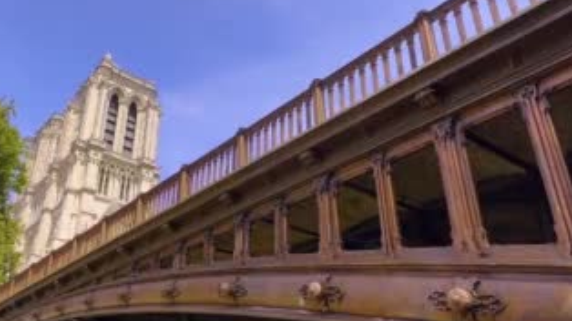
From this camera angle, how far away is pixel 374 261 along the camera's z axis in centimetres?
538

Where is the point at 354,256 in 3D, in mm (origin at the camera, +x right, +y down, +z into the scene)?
(711, 1015, 5738)

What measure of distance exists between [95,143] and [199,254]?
42.7 meters

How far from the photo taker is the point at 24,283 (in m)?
13.1

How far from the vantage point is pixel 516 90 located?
4.94 m

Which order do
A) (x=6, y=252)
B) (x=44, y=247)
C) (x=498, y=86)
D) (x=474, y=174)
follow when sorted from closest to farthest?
(x=498, y=86) < (x=474, y=174) < (x=6, y=252) < (x=44, y=247)

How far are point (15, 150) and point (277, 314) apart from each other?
2087 cm

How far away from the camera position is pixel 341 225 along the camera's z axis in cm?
809

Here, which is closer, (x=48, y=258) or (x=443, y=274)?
(x=443, y=274)

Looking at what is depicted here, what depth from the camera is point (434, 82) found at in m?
5.39

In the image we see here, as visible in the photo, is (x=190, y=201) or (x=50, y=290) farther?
(x=50, y=290)

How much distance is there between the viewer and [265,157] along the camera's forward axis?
7176mm

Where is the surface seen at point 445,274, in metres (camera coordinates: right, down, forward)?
(1.36, 0.98, 4.70)

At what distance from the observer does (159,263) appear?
933cm

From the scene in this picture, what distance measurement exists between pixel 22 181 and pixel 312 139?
71.0ft

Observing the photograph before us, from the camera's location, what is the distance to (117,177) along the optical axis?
50.4 metres

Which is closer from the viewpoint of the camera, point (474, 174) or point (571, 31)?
point (571, 31)

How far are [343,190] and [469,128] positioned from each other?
2125 mm

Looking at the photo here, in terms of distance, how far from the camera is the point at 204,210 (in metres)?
8.41

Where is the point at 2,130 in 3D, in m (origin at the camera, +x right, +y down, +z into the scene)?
(-12.27, -1.28, 23.16)

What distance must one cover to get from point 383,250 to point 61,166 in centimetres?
5294

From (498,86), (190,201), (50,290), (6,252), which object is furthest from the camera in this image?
(6,252)

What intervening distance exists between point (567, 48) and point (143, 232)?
7.09m
